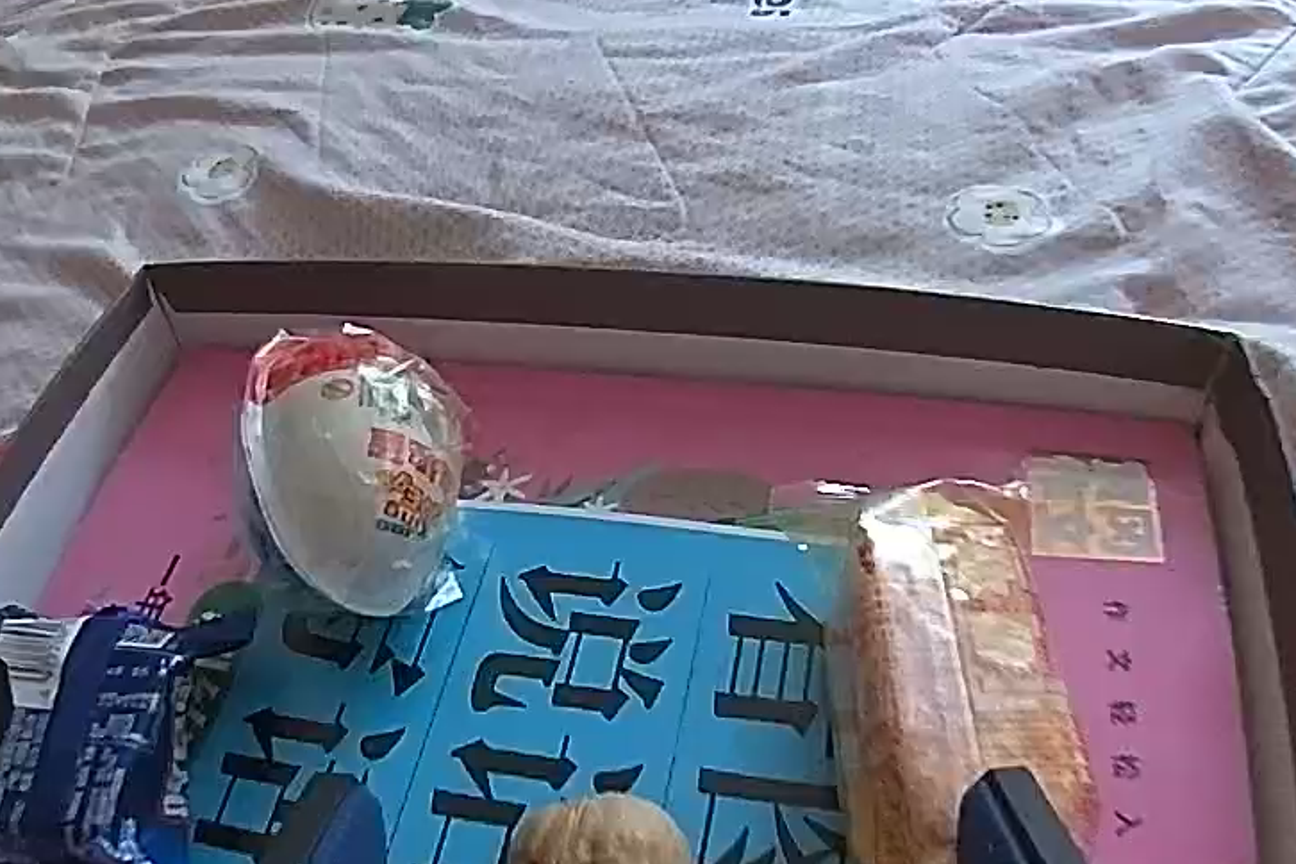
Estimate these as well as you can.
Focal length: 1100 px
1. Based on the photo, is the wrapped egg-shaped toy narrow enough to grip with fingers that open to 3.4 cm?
no
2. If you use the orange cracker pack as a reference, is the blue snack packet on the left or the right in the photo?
left
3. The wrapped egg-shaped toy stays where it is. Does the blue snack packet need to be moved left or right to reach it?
right
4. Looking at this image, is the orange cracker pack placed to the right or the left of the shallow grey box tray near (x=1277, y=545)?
left
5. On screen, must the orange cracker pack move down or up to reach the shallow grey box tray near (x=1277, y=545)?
up
